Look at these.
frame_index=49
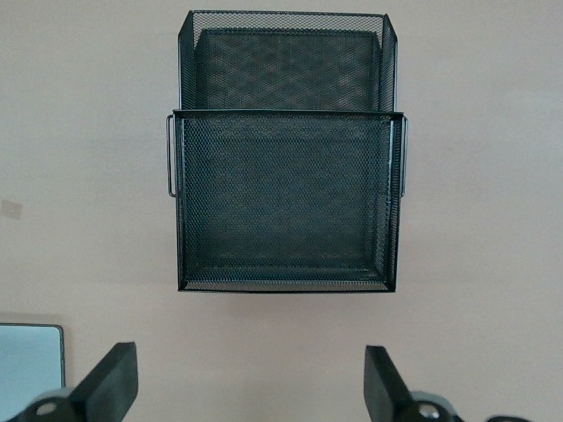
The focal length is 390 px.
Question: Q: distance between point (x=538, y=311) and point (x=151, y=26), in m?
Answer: Approximately 0.725m

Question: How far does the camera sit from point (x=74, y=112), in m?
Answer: Approximately 0.554m

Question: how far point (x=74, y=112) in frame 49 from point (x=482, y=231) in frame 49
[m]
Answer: Approximately 0.631m

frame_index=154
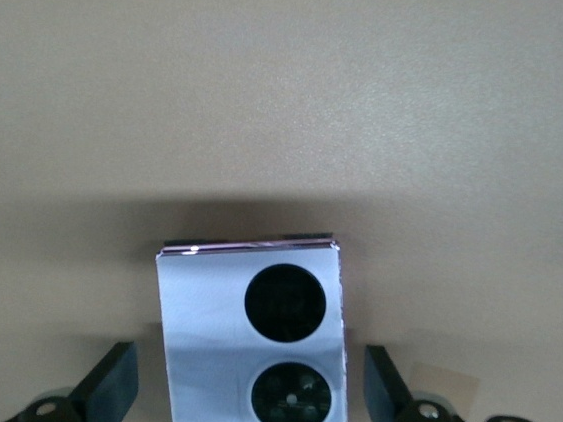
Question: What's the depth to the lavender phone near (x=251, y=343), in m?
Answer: Approximately 0.153m

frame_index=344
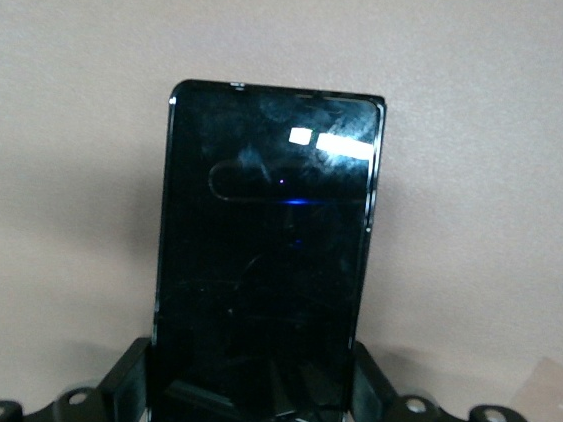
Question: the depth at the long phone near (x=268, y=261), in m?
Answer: Approximately 0.129m

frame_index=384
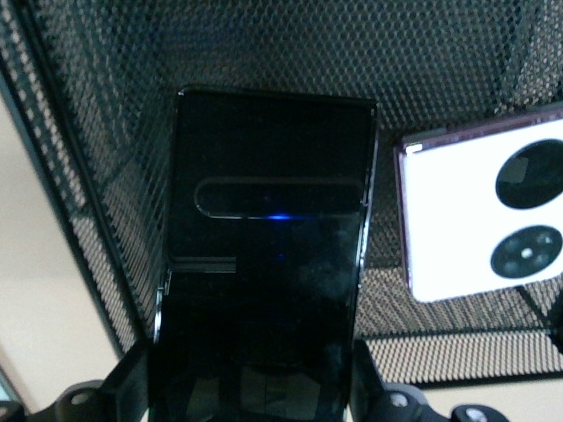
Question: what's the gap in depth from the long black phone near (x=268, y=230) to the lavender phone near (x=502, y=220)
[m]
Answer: Approximately 0.027m

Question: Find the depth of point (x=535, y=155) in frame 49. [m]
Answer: Approximately 0.576m

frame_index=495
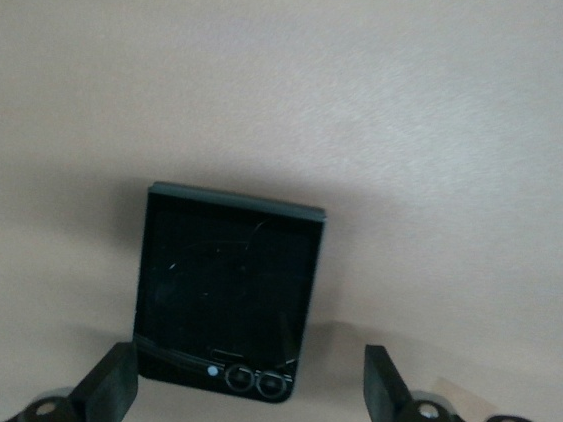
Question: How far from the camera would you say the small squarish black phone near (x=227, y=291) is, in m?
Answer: Approximately 0.155m

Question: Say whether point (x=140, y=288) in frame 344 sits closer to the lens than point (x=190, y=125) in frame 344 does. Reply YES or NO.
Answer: NO

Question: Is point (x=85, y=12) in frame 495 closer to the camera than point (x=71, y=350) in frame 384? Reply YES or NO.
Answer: YES

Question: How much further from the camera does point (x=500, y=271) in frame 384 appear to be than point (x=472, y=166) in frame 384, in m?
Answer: Approximately 0.029m

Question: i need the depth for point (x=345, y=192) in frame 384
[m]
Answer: Approximately 0.134m

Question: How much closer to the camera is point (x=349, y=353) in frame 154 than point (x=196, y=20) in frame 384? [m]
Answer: 0.069m

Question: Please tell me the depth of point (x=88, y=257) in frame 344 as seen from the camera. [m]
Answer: Approximately 0.149m

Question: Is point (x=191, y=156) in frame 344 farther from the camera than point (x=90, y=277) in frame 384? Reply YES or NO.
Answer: NO

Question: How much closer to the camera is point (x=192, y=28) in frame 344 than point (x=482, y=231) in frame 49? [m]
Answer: 0.452m

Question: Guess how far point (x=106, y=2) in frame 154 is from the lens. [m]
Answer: Approximately 0.163m

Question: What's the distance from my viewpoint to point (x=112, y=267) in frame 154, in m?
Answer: Approximately 0.174m

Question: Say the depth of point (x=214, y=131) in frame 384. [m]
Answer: Approximately 0.132m

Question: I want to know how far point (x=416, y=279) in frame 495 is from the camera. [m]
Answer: Approximately 0.167m

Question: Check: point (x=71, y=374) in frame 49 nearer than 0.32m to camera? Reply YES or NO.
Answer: NO

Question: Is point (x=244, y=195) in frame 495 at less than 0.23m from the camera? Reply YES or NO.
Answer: YES

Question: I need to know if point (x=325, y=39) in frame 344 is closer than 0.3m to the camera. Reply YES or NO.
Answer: YES

